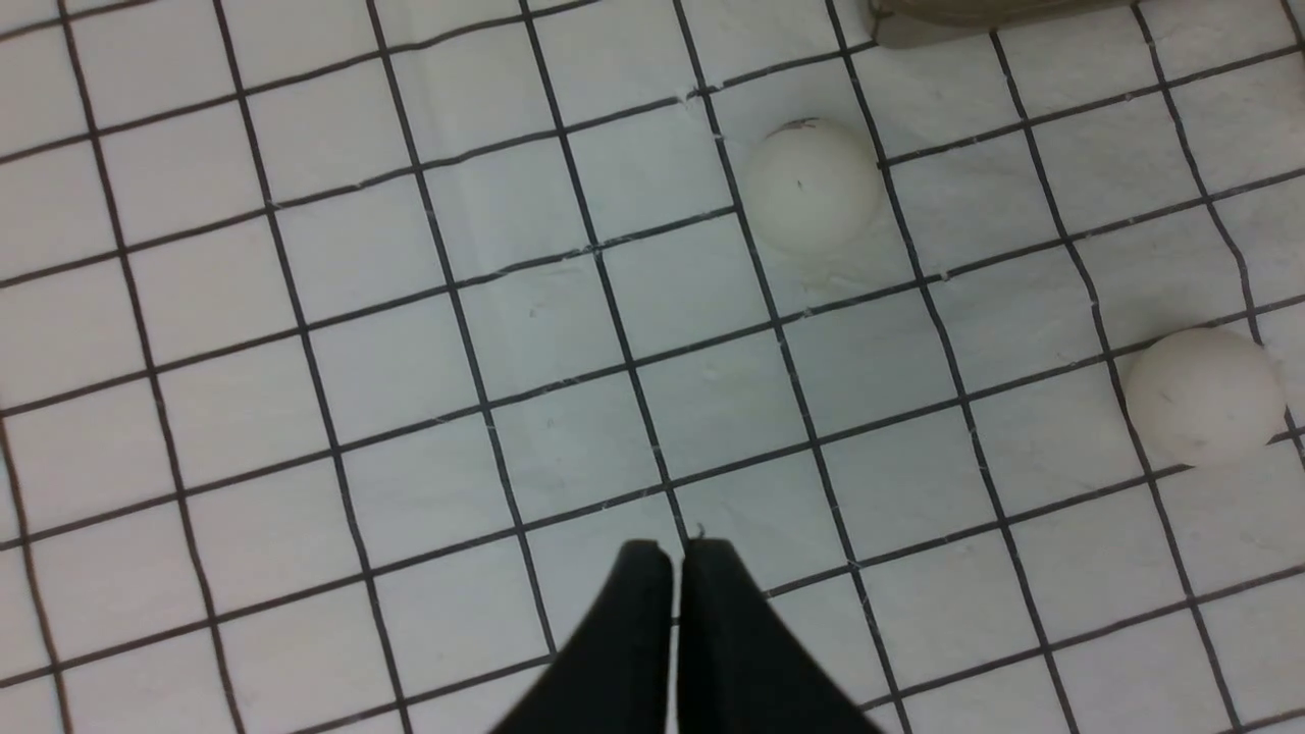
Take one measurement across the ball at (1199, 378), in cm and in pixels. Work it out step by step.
Real size ~ 3.8 cm
Endpoints: (1184, 331), (1227, 462)
Size in pixels = sqrt((1227 - 1184)**2 + (462 - 331)**2) = 138 px
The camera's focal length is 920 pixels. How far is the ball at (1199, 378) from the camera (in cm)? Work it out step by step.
Distance from the camera = focal length * real size / size in pixels = 920 * 3.8 / 138 = 25.3 cm
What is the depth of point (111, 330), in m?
0.285
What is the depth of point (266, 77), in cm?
29.5
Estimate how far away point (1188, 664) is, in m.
0.279
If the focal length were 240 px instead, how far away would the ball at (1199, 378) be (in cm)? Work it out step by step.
Distance from the camera = focal length * real size / size in pixels = 240 * 3.8 / 138 = 6.6 cm
